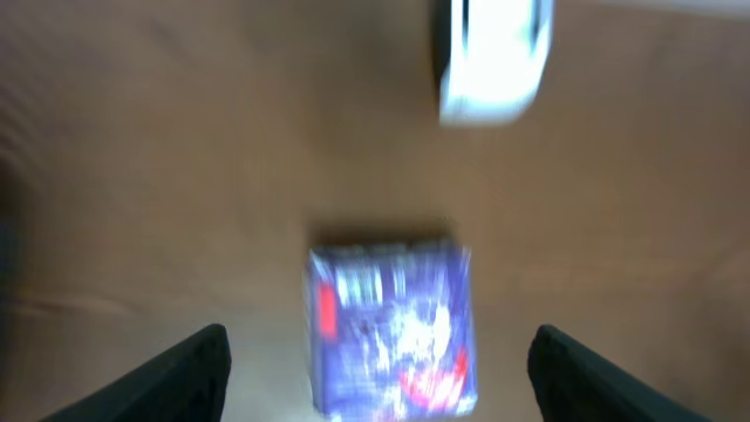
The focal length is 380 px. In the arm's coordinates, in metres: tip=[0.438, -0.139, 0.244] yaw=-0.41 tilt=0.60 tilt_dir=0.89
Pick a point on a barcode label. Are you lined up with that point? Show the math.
Barcode label: at (358, 280)
Spot straight below the gripper: (328, 286)
Error right in the picture ≈ 0.022 m
Error up in the picture ≈ 0.004 m
Picture right, in the arm's axes = (cos(yaw), sin(yaw)) = (cos(-0.41), sin(-0.41)) = (0.917, -0.399)
Picture up, in the arm's axes = (-sin(yaw), cos(yaw)) = (0.399, 0.917)
Move = error right × picture right + error up × picture up = 0.022 × (0.917, -0.399) + 0.004 × (0.399, 0.917) = (0.022, -0.005) m
Target = tip + move = (0.438, -0.139) + (0.022, -0.005) = (0.460, -0.144) m
Length of the move = √(0.022² + (-0.005)²) = 0.023 m
Lined up (within 0.02 m)? 0.023 ≥ 0.02, so no
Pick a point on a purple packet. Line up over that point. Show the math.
Purple packet: at (389, 292)
Spot straight below the gripper: (328, 286)
Error right in the picture ≈ 0.046 m
Error up in the picture ≈ -0.004 m
Picture right, in the arm's axes = (cos(yaw), sin(yaw)) = (cos(-0.41), sin(-0.41)) = (0.917, -0.399)
Picture up, in the arm's axes = (-sin(yaw), cos(yaw)) = (0.399, 0.917)
Move = error right × picture right + error up × picture up = 0.046 × (0.917, -0.399) + (-0.004) × (0.399, 0.917) = (0.041, -0.022) m
Target = tip + move = (0.438, -0.139) + (0.041, -0.022) = (0.479, -0.161) m
Length of the move = √(0.041² + (-0.022)²) = 0.047 m
Lined up before the move (within 0.02 m)? 0.047 ≥ 0.02, so no
